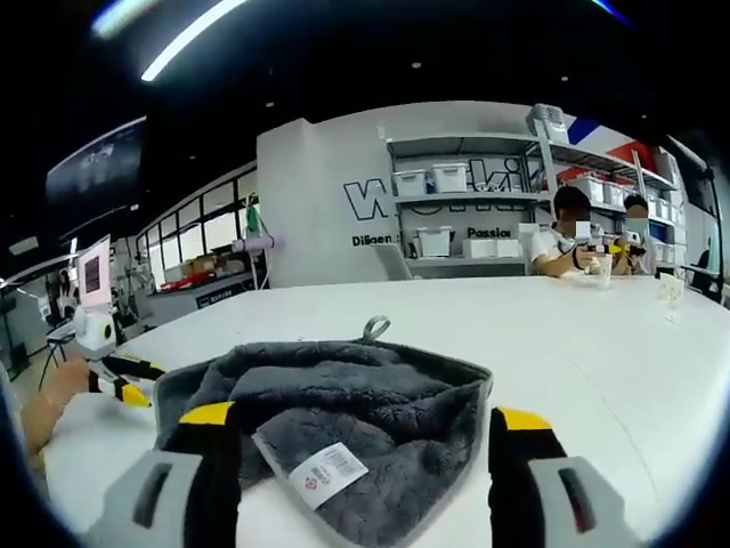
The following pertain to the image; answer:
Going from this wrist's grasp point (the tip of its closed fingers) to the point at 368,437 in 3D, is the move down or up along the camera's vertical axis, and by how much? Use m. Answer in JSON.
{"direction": "down", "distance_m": 0.057}

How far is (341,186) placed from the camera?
2521 mm

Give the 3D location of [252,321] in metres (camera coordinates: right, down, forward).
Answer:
(-0.326, 0.076, 0.633)

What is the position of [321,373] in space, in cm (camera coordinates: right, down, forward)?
(-4.1, 7.1, 20.5)

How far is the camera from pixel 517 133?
1882 millimetres

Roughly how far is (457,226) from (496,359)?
2.315 metres

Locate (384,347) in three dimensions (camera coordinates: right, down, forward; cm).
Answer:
(2.1, 5.9, 26.6)

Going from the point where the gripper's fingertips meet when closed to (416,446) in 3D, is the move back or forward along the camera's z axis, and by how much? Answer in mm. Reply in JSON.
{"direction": "forward", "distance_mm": 34}

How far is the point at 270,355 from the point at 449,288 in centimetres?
66.3

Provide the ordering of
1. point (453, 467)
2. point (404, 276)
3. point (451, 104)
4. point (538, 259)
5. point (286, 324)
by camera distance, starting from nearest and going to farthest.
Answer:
1. point (453, 467)
2. point (286, 324)
3. point (538, 259)
4. point (404, 276)
5. point (451, 104)

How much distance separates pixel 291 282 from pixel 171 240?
12.936 feet

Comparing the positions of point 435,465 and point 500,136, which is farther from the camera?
point 500,136

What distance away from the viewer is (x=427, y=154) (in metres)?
2.160

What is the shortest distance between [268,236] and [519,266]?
8.727ft

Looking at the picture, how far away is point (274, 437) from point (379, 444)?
8.1 centimetres

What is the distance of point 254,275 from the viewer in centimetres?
244.9

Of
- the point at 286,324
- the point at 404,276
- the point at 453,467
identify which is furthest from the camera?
the point at 404,276

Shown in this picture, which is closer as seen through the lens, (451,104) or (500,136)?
(500,136)

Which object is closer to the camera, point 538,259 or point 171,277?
point 538,259

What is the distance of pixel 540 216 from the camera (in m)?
1.980

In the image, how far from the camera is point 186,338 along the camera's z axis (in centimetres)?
52.7

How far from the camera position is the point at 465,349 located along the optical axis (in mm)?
358

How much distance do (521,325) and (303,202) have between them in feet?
8.730

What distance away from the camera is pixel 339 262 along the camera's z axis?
8.972 feet

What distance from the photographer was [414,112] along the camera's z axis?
212.8 centimetres

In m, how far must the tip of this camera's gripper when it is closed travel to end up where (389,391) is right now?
0.066

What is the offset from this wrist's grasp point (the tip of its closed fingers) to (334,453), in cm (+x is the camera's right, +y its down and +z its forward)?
(-3.2, 4.9, 0.5)
